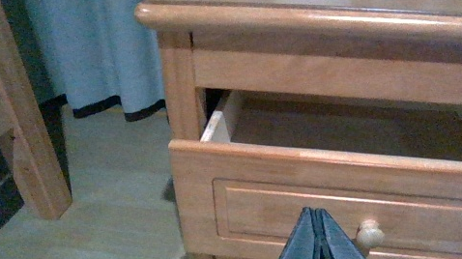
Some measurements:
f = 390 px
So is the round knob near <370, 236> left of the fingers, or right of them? Right, as far as I can tell.
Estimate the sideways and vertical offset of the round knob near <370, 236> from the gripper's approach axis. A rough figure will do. Go 0.07 m to the right and 0.17 m down.
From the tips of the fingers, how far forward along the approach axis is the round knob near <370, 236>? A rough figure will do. Still 0.18 m.
